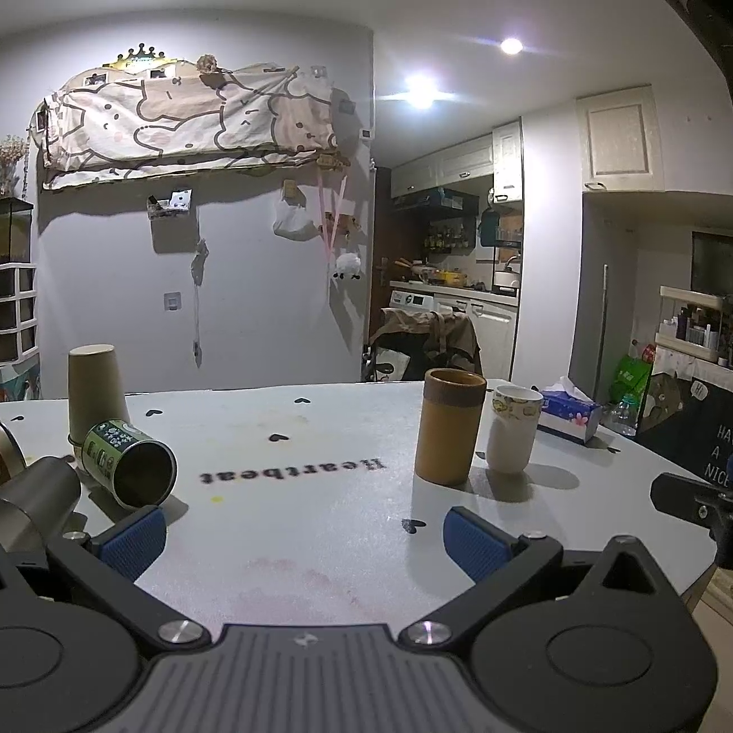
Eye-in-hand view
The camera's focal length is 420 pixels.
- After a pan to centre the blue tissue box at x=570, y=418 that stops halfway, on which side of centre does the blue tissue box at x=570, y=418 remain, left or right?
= right
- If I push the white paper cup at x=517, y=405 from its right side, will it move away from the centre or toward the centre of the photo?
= toward the centre
